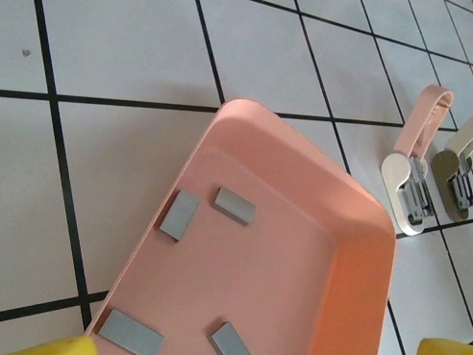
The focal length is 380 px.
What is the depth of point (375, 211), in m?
0.230
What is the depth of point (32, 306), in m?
0.156
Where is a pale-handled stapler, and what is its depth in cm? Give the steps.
Position in the image: (405, 166)
Opposite edges: (401, 229), (424, 89)
Span in pixels = √((424 - 401)² + (229 - 89)²) = 142 px
Real span ≈ 10.7 cm
Distance = focal length · real span / span in pixels = 380 · 10.7 / 142 = 28.6 cm
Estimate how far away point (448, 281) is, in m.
0.323
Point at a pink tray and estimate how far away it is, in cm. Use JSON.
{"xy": [298, 278], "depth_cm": 23.4}
